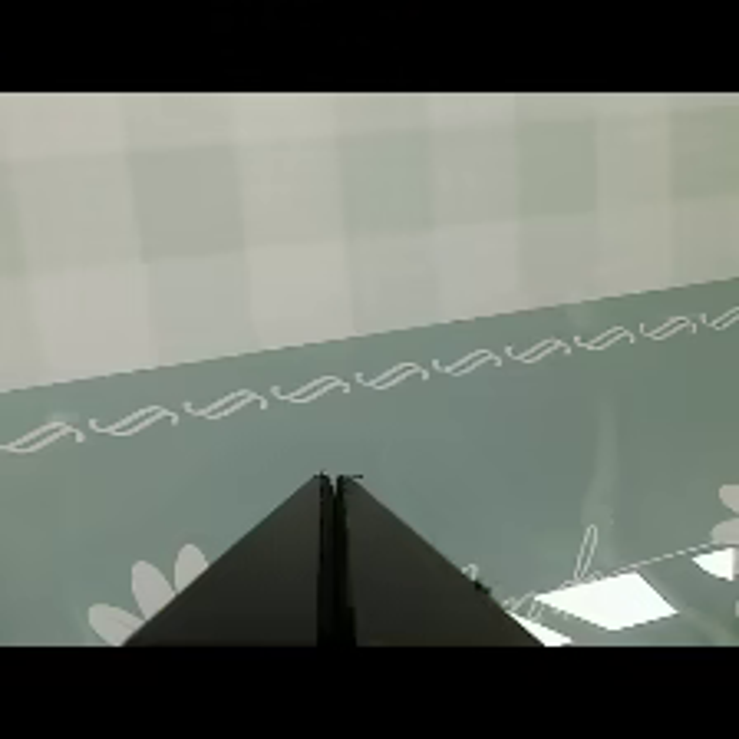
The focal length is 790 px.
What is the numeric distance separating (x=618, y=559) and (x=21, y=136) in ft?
1.020

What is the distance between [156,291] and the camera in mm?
285

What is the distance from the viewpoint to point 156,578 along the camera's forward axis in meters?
0.302

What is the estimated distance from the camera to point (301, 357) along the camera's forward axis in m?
0.307

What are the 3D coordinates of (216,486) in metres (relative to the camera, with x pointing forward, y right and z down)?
(0.304, -0.049, 0.040)

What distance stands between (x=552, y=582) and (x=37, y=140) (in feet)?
0.925

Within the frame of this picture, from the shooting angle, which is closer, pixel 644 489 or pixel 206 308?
pixel 206 308

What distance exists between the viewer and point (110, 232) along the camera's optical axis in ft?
0.905

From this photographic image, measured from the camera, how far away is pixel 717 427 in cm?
38.4

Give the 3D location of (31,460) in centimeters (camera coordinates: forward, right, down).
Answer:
(28.0, -11.1, 2.8)

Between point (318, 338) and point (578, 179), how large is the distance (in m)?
0.131

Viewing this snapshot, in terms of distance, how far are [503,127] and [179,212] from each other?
0.134 m

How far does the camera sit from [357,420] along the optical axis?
32.0 centimetres

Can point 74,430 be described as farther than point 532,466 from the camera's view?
No

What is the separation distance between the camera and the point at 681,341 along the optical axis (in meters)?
0.368

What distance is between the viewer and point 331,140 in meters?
0.295

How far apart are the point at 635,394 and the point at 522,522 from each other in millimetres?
79

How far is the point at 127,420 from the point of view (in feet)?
0.948

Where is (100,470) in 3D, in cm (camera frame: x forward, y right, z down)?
(28.9, -8.9, 3.2)

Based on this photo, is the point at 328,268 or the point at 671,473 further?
the point at 671,473

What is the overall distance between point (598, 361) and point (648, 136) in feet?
0.324
